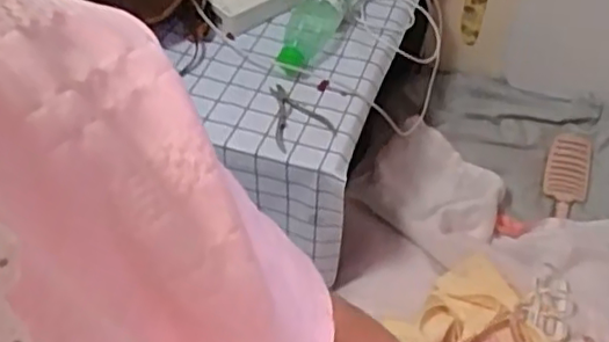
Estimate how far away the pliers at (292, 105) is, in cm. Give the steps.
Edge pixels: (270, 88), (336, 134)
Physical span parallel to the image plane ≈ 10.0 cm
Span in the image = √((336 − 270)² + (134 − 88)²) = 80 px
Focal length ≈ 720 px
Depth = focal length × physical span / span in the image = 720 × 10.0 / 80 = 90.0 cm
